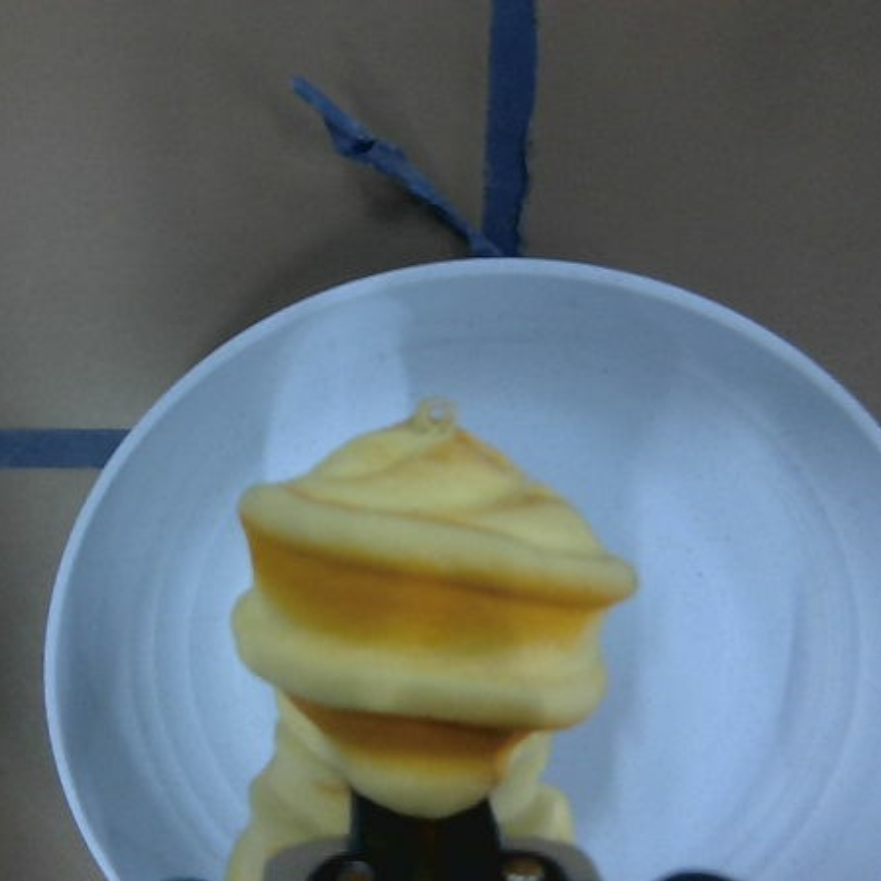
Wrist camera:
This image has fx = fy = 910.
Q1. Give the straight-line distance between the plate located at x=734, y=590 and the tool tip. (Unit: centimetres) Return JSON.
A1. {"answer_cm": 10.2}

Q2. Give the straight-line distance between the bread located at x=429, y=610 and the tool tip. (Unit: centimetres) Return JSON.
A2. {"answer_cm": 5.4}

